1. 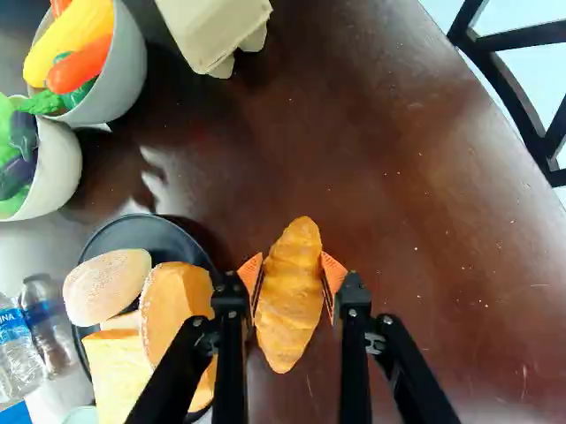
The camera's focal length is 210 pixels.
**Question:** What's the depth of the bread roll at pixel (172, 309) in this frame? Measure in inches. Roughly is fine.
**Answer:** 7

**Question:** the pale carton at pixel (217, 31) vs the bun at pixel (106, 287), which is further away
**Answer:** bun

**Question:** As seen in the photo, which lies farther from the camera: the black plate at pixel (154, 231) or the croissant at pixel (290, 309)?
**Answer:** black plate

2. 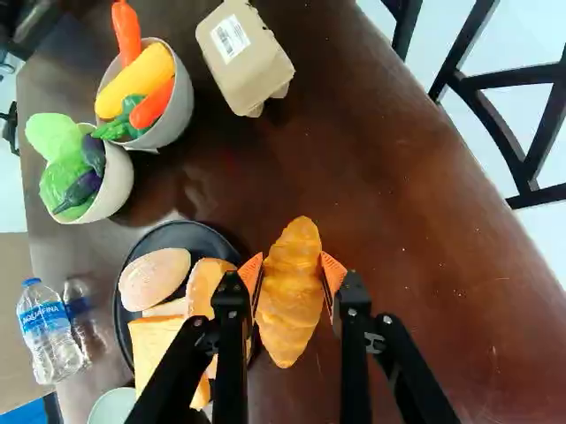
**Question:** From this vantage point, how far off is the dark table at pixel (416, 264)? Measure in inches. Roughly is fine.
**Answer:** 9

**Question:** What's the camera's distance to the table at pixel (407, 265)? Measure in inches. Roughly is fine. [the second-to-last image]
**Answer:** 7

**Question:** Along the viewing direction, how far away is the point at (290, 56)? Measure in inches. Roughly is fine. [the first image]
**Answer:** 9

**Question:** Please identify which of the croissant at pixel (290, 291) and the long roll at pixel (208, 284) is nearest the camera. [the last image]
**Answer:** croissant

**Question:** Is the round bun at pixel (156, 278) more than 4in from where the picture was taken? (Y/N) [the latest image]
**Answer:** Y

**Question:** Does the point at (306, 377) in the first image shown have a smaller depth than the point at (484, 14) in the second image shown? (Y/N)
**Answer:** Y

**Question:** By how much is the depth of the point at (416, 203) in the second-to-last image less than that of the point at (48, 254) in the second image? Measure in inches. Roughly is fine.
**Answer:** 10

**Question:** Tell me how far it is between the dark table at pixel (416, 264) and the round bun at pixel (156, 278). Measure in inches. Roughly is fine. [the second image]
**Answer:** 13

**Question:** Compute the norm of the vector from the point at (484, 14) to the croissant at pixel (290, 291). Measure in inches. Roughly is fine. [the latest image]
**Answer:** 21

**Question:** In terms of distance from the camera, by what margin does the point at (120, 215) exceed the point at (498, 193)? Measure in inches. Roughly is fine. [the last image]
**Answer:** 6

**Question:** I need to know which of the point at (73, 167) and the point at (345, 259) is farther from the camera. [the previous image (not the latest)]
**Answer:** point at (73, 167)

